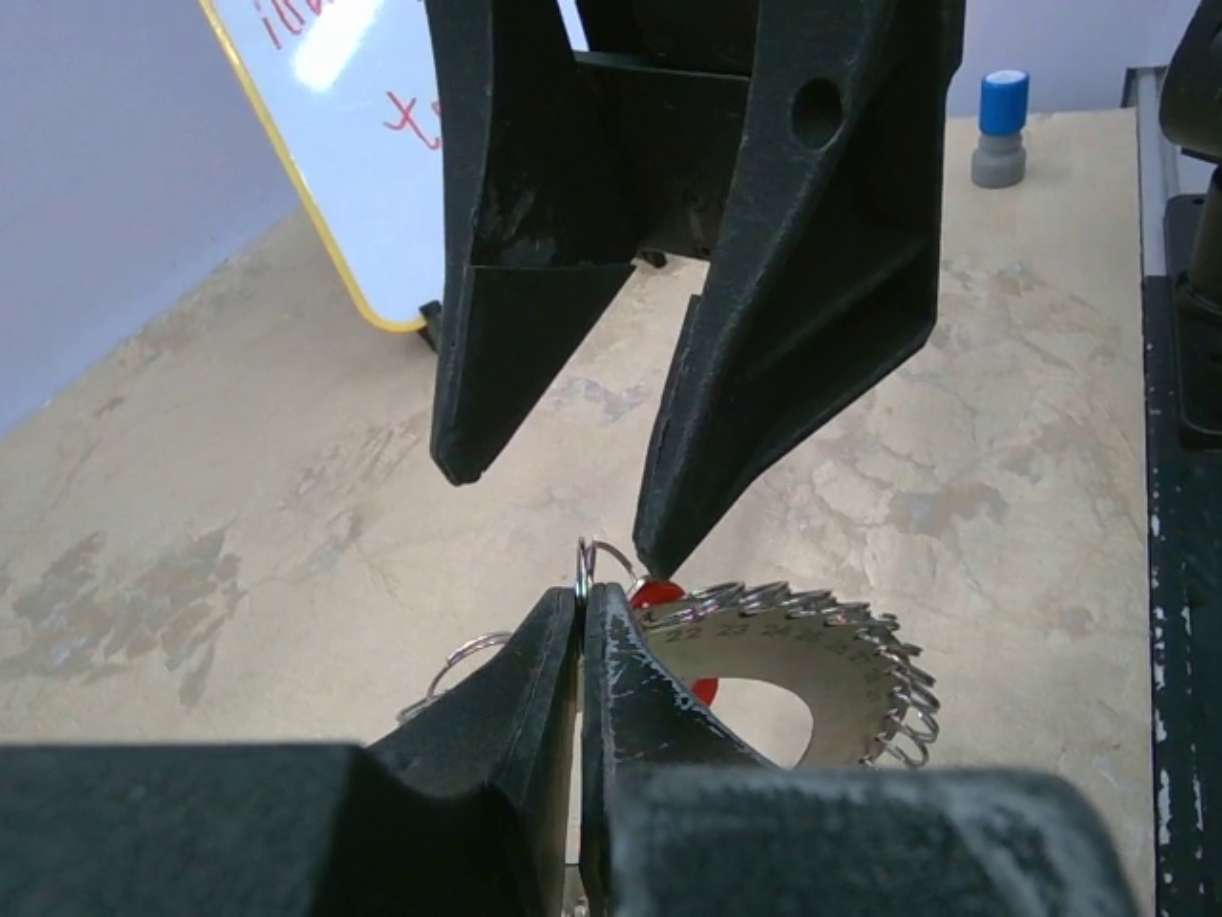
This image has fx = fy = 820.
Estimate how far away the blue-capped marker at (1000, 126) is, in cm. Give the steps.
Actual size ≈ 6.8 cm
Opposite edges: (997, 187), (1003, 70)
Size in pixels = √((1003 − 997)² + (187 − 70)²) = 117 px
Distance = focal length × actual size ÷ size in pixels = 820 × 6.8 ÷ 117 = 47.7 cm
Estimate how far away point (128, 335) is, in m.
0.690
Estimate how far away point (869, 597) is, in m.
0.320
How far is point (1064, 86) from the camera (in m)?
0.606
